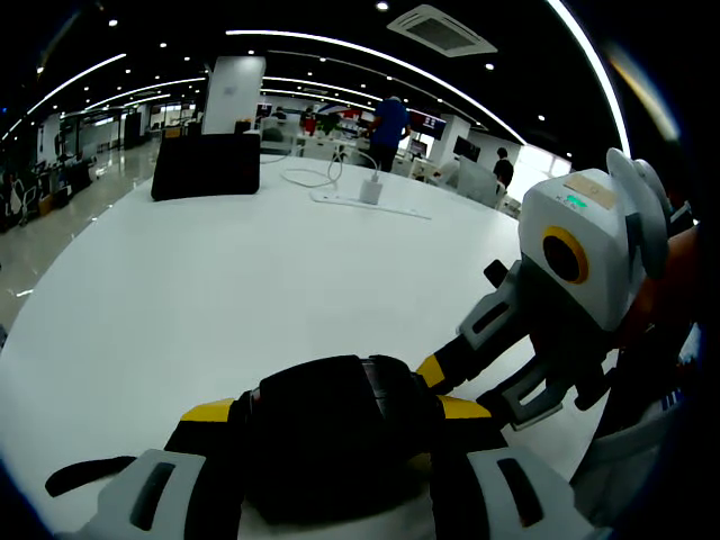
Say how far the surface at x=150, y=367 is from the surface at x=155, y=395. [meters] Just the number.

0.024

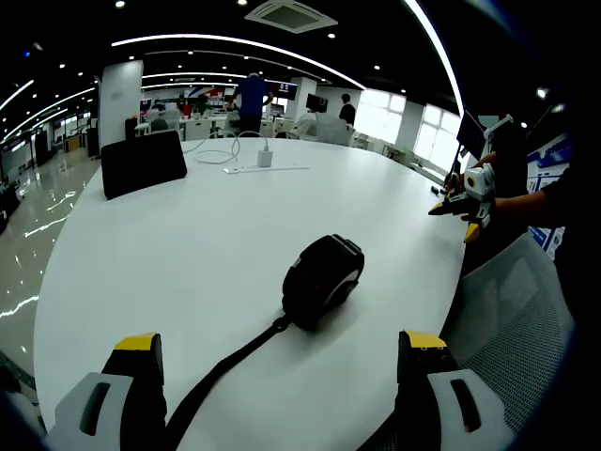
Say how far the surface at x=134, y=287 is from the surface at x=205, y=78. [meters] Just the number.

6.630

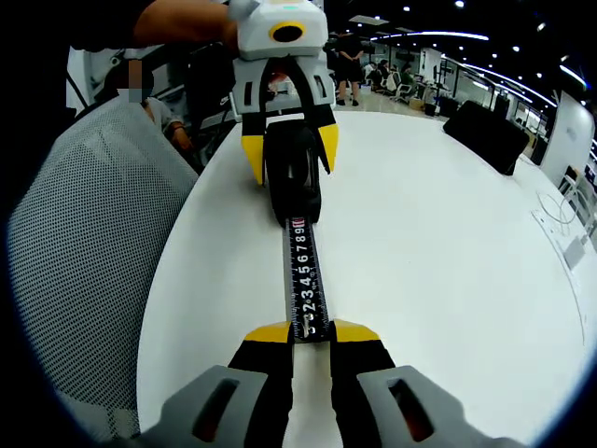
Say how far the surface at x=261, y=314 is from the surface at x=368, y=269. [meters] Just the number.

0.091

